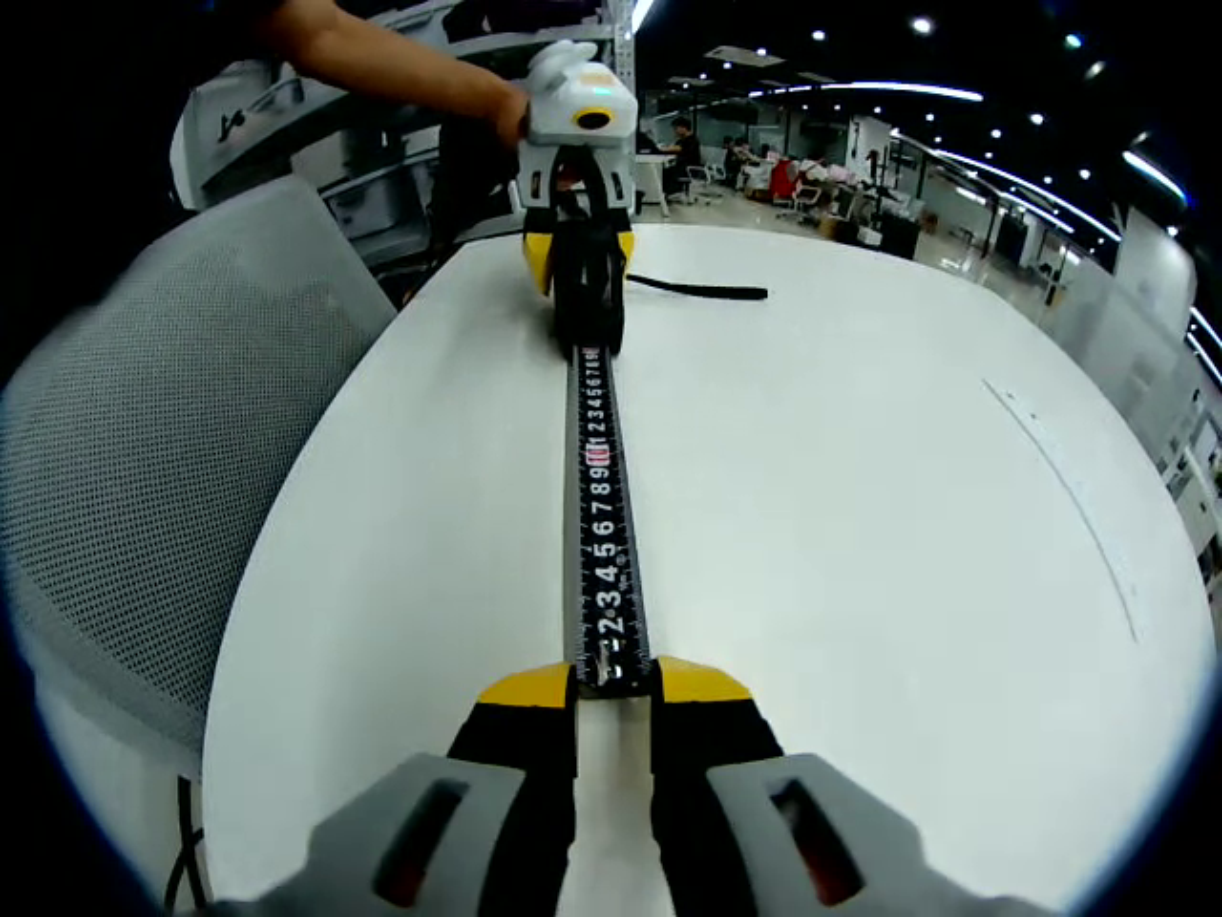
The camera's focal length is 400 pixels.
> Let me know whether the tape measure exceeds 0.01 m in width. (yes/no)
Yes
